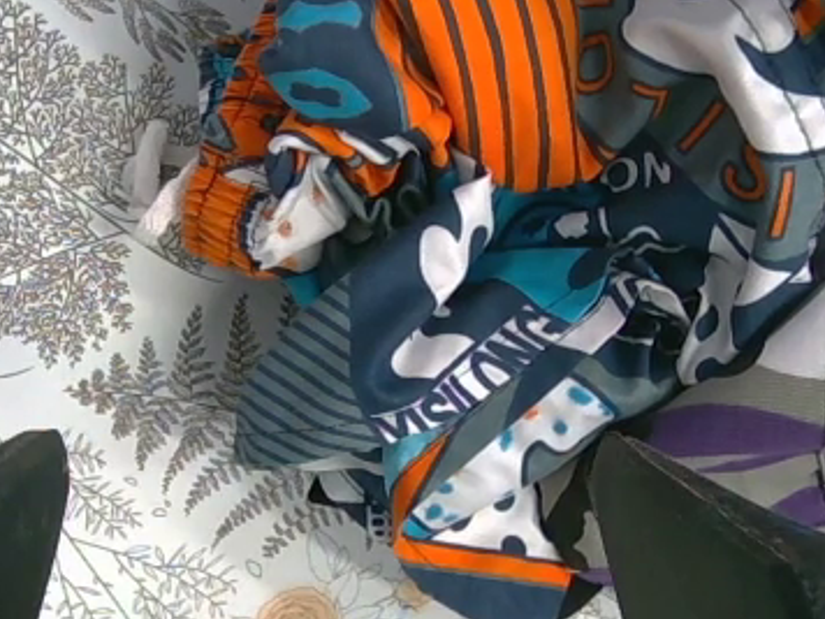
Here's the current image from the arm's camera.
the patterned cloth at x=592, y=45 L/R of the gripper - right
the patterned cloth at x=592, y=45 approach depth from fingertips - 16.2 centimetres
